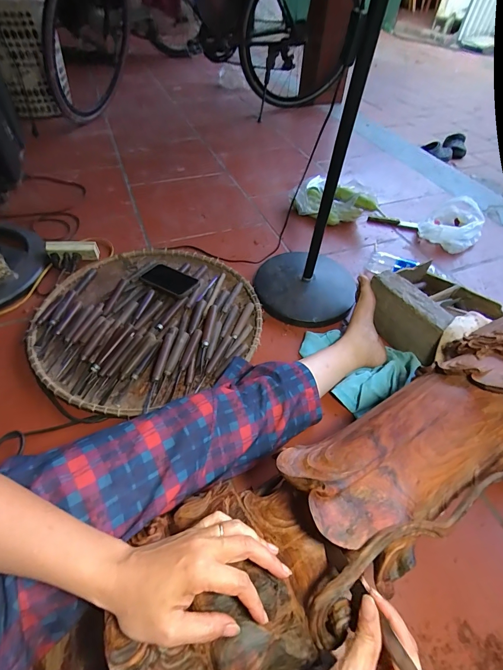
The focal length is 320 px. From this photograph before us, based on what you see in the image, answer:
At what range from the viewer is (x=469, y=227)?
104.6 centimetres

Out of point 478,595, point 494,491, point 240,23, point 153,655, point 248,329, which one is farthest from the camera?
point 240,23

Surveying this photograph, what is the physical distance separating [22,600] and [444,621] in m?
0.543

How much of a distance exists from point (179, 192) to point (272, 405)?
1.115 metres

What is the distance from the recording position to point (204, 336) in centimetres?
73.8

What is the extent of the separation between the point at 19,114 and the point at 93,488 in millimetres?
2100

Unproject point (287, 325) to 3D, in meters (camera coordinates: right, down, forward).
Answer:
(0.090, -0.023, 0.815)

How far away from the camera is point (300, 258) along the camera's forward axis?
2.974 ft

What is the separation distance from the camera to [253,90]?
2.127 metres

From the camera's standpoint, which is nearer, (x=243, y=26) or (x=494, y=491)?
(x=494, y=491)

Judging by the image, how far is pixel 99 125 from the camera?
1643 mm

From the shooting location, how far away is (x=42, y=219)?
1.087 metres

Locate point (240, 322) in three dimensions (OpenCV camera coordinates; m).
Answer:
(-0.026, -0.031, 0.805)

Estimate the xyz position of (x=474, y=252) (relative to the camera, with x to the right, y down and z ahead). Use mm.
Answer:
(739, -273, 1075)

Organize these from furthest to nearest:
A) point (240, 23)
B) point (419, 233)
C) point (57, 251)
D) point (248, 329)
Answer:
point (240, 23)
point (419, 233)
point (57, 251)
point (248, 329)

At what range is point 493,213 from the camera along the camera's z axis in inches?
48.94

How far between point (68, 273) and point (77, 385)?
0.369 metres

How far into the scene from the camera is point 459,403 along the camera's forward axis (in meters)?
0.448

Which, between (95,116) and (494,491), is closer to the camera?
(494,491)

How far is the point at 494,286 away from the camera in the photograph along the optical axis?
96.6 centimetres

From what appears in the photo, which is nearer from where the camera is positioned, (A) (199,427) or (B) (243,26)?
(A) (199,427)

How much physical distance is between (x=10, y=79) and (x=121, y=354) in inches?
68.51

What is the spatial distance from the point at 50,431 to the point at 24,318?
338 mm
